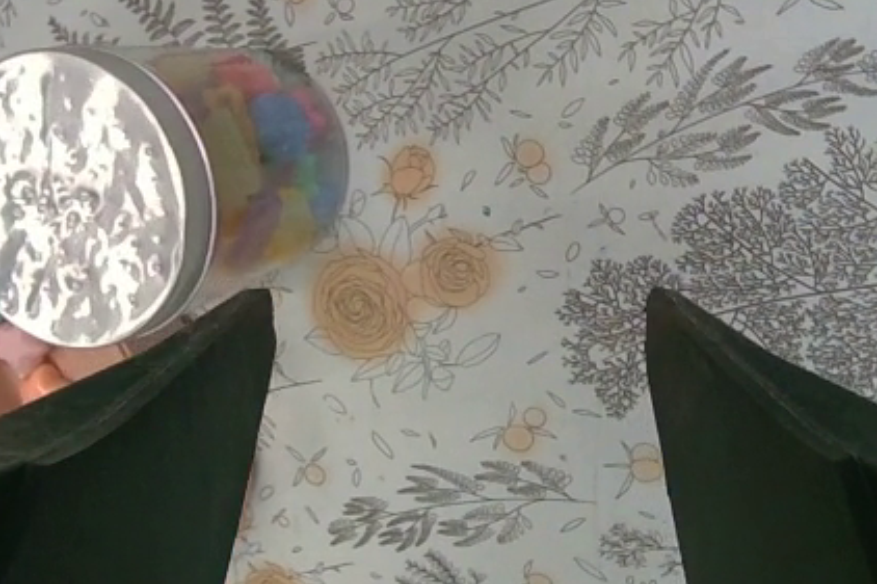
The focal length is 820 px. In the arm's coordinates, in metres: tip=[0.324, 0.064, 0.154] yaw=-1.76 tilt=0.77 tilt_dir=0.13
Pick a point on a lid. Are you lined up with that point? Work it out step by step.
Lid: pixel (77, 192)
Where the gripper would land if lowered straight down: (581, 203)
Gap right in the picture ~ -0.119 m
Gap up in the picture ~ 0.012 m
Picture right, in the arm's axes = (cos(yaw), sin(yaw)) = (cos(-1.76), sin(-1.76)) = (-0.188, -0.982)
Picture up, in the arm's axes = (-sin(yaw), cos(yaw)) = (0.982, -0.188)
Move = gap right * picture right + gap up * picture up = -0.119 * (-0.188, -0.982) + 0.012 * (0.982, -0.188) = (0.034, 0.115) m
New position = tip + move = (0.324, 0.064) + (0.034, 0.115) = (0.358, 0.179) m
Length of the move = sqrt(0.034**2 + 0.115**2) = 0.120 m
Lined up (within 0.02 m)? 0.120 >= 0.02, so no
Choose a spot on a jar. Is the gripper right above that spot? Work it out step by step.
Jar: pixel (123, 186)
Where the gripper would land if lowered straight down: (581, 203)
Gap right in the picture ~ -0.104 m
Gap up in the picture ~ 0.014 m
Picture right, in the arm's axes = (cos(yaw), sin(yaw)) = (cos(-1.76), sin(-1.76)) = (-0.188, -0.982)
Picture up, in the arm's axes = (-sin(yaw), cos(yaw)) = (0.982, -0.188)
Move = gap right * picture right + gap up * picture up = -0.104 * (-0.188, -0.982) + 0.014 * (0.982, -0.188) = (0.033, 0.099) m
New position = tip + move = (0.324, 0.064) + (0.033, 0.099) = (0.357, 0.163) m
Length of the move = sqrt(0.033**2 + 0.099**2) = 0.104 m
Lined up (within 0.02 m)? 0.104 >= 0.02, so no
